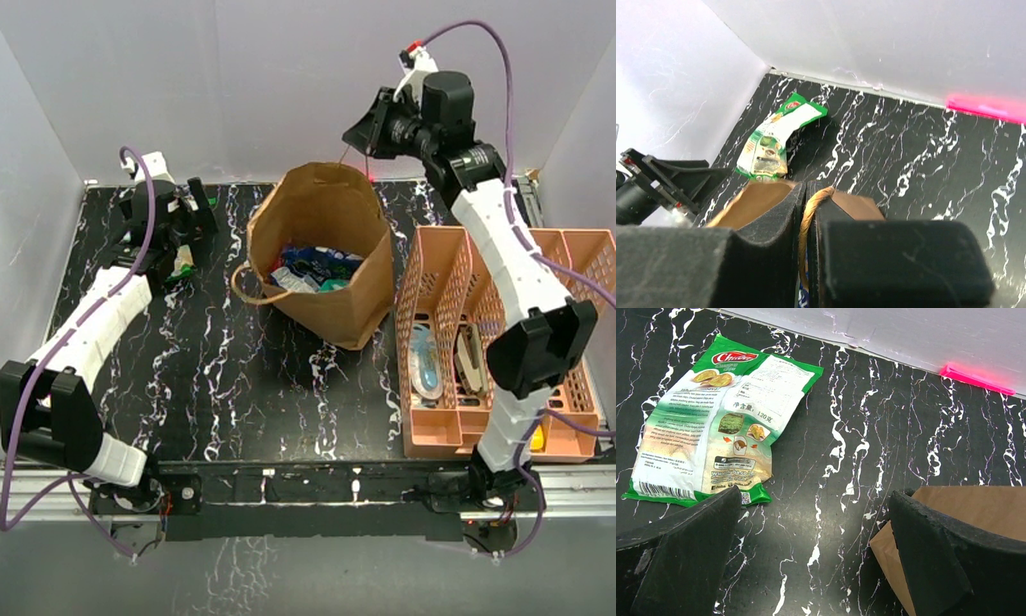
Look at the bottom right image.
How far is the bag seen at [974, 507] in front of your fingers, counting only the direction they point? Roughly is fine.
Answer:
0.04 m
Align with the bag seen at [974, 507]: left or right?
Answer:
right
